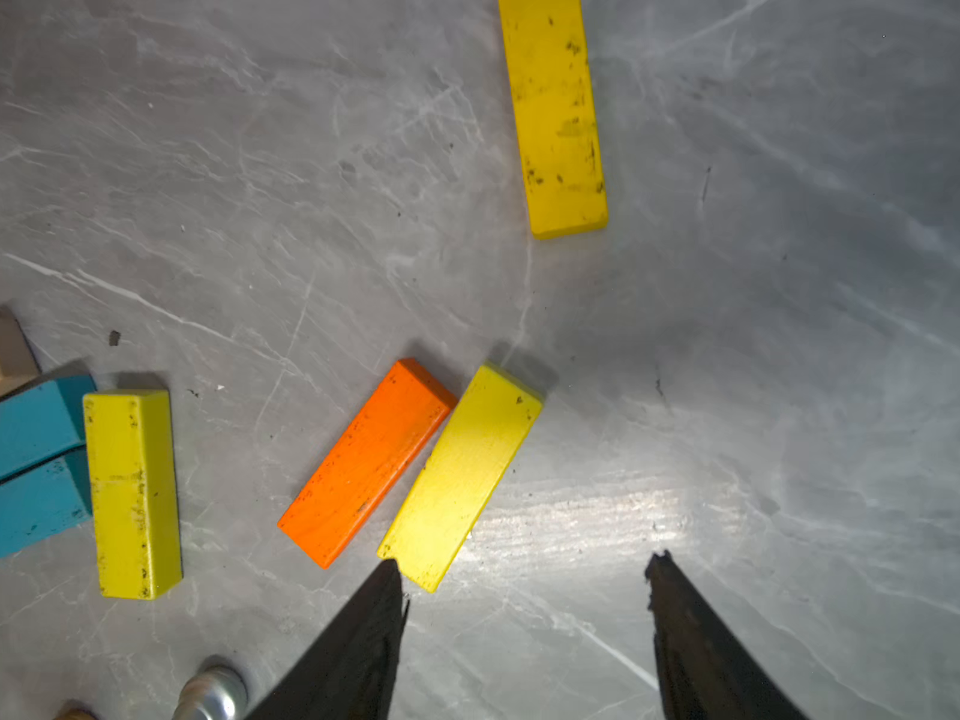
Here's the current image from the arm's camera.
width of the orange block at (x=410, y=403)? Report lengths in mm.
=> about 29 mm
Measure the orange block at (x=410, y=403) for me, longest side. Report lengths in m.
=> about 0.092 m
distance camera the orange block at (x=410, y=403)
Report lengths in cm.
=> about 16.6 cm
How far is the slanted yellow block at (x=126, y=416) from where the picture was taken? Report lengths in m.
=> about 0.180 m
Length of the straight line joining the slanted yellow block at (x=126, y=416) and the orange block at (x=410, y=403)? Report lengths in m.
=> about 0.131 m
